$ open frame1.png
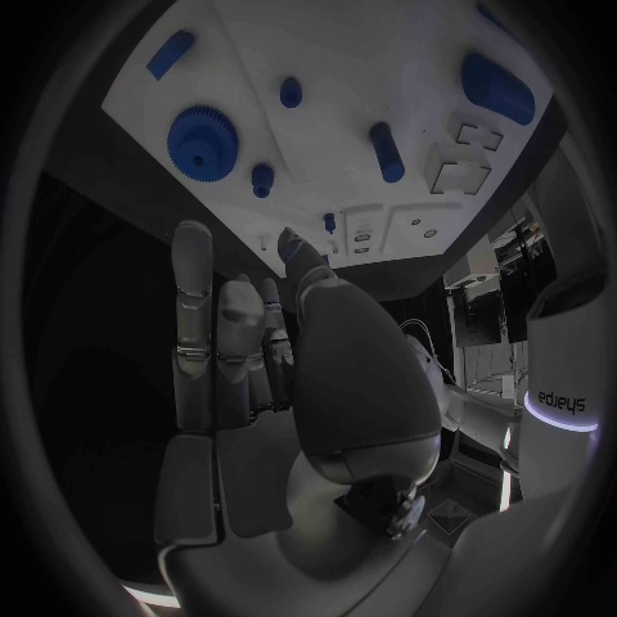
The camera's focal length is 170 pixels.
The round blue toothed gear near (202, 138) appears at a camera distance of 9.1 cm.
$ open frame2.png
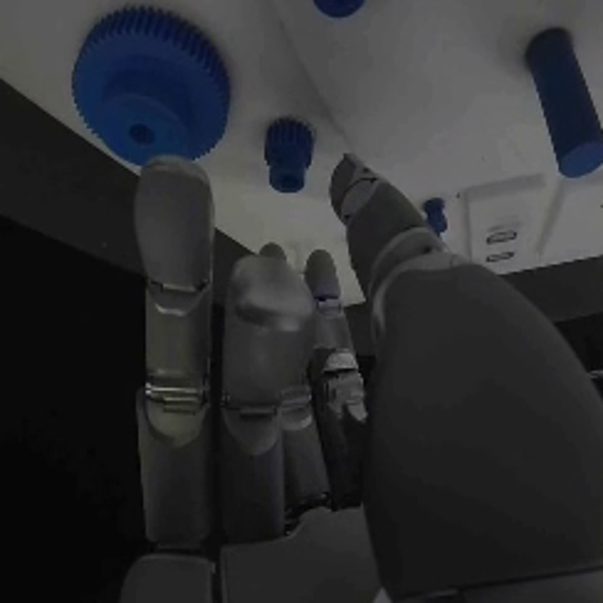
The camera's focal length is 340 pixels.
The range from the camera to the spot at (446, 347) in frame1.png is 119.5 cm.
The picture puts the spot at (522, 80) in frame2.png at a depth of 9.1 cm.
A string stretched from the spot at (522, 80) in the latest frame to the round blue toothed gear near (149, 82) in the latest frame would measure 13.0 cm.
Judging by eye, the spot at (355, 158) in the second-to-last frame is 12.6 cm from the camera.
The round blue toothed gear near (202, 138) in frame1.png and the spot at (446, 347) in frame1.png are 176.2 cm apart.
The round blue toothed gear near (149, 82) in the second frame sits 10.0 cm from the camera.
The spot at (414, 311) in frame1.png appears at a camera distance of 136.2 cm.
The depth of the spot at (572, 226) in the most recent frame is 19.1 cm.
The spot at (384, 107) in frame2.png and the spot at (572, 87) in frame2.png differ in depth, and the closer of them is the spot at (572, 87) in frame2.png.
